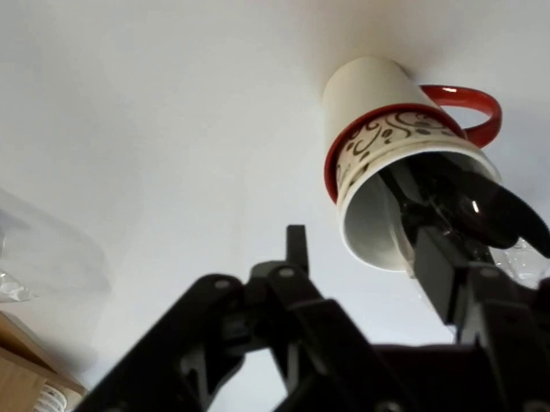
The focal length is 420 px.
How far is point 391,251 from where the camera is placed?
263 millimetres

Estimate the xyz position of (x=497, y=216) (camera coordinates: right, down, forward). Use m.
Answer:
(0.111, 0.005, 0.209)

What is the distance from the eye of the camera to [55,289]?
0.48 meters

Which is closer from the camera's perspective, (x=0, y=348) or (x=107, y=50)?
(x=107, y=50)

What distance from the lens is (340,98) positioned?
0.29m

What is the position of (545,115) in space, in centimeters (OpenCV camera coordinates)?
(23.0, -7.7, 35.4)

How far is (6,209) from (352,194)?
35.4 cm

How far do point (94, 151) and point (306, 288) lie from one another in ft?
1.02

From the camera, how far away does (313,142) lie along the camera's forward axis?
1.205 ft

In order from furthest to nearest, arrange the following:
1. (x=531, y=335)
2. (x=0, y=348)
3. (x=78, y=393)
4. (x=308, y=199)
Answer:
(x=78, y=393) → (x=0, y=348) → (x=308, y=199) → (x=531, y=335)

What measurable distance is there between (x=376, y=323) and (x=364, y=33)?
0.36m

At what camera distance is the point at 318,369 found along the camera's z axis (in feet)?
0.28

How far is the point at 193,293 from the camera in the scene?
0.11 metres

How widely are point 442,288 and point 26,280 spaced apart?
0.47m

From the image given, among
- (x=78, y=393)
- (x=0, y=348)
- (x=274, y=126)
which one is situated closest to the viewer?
(x=274, y=126)

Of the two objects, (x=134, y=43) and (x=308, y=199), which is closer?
(x=134, y=43)

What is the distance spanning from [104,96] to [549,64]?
0.35 metres

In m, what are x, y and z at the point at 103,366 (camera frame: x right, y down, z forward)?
(-0.232, 0.218, 0.574)

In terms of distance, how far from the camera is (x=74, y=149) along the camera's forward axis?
368mm

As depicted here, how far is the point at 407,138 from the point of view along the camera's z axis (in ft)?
0.69

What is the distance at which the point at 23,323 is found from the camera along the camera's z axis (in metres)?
0.51

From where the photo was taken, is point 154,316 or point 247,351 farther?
point 154,316

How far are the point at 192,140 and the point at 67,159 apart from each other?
113mm
